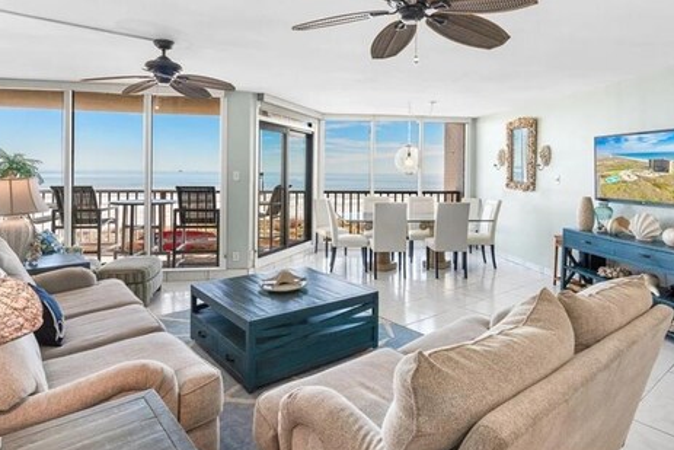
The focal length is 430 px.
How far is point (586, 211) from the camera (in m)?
4.520
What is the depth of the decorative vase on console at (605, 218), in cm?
460.2
